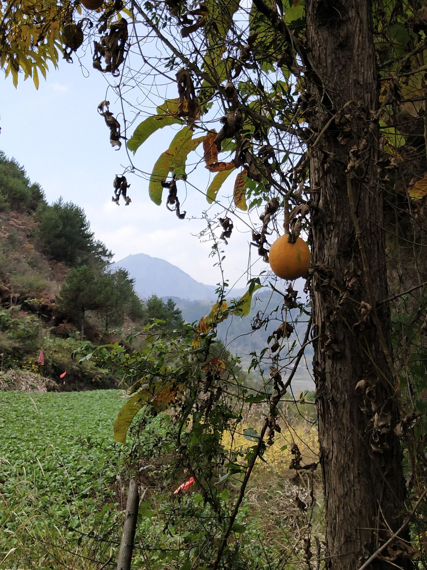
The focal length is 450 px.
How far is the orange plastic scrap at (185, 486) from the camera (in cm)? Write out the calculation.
Edges: (173, 494), (194, 479)
Real span ≈ 10.3 cm
Apparent span = sqrt((194 - 173)^2 + (494 - 479)^2) = 26 px
Depth = focal length * real span / apparent span = 450 * 10.3 / 26 = 178.3 cm
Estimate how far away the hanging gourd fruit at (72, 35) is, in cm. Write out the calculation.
Edges: (72, 23), (72, 50)
Real span ≈ 9.3 cm
Apparent span = 50 - 23 = 27 px
Depth = focal length * real span / apparent span = 450 * 9.3 / 27 = 155.0 cm
